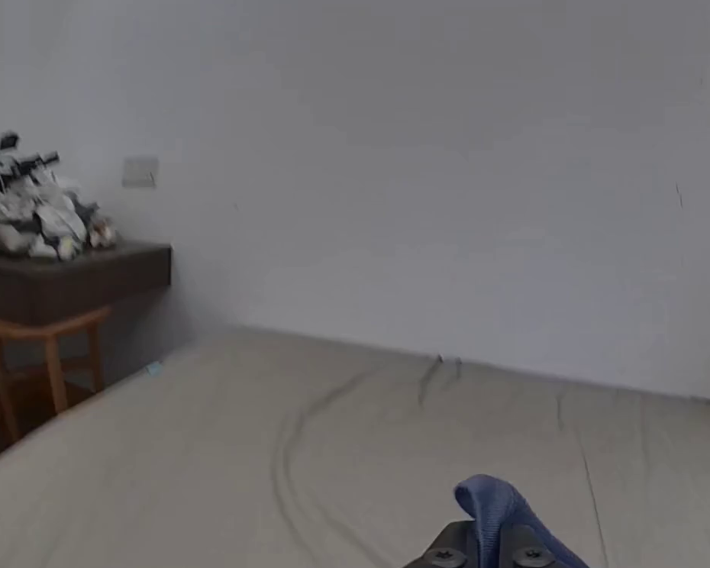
What's the depth of the spot at pixel (230, 233) in this frame?
1406 mm
Depth order question: does the spot at pixel (652, 105) come after the spot at pixel (221, 67) going away from the camera? (yes/no)
no
What is the distance between the camera and the spot at pixel (427, 36)?
1165 mm
Which is at less depth: the spot at pixel (524, 295) or the spot at pixel (551, 485)?
the spot at pixel (551, 485)
How far is the spot at pixel (277, 290) from me, looking through this camera?
1391 mm
Taking depth into account, what's the distance between the spot at pixel (551, 485) and the spot at pixel (230, 233)?
1180 mm
how far is the spot at pixel (221, 67) from the spot at pixel (427, 36) in real life
671 mm
